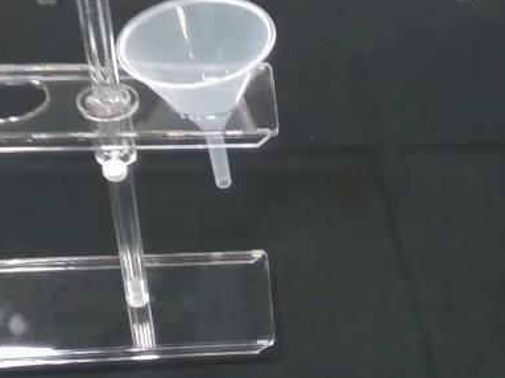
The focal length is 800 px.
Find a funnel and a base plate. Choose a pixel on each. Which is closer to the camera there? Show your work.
Funnel: pixel (197, 49), depth ≈ 47.7 cm
Base plate: pixel (20, 312), depth ≈ 58.8 cm
Compare the depths: 47.7 < 58.8
Answer: funnel
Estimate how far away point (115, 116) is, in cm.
45.7
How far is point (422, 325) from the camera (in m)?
0.595
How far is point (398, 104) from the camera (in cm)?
80.6
